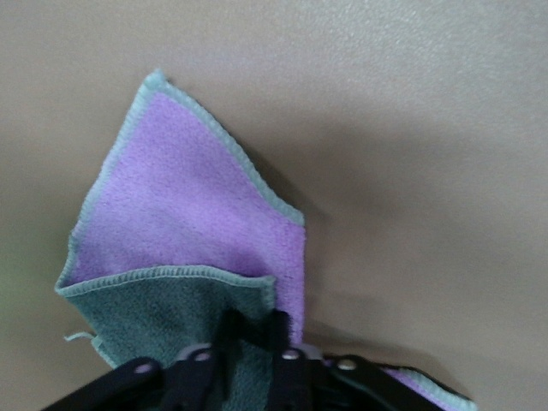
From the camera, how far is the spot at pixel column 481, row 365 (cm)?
14.8 cm
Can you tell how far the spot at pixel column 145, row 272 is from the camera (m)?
0.155 m
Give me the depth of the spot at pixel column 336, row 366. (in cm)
10.9 cm
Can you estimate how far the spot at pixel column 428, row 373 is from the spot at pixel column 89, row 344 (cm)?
18.8 cm
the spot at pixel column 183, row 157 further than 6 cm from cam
yep
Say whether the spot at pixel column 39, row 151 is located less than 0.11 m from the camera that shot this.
nope
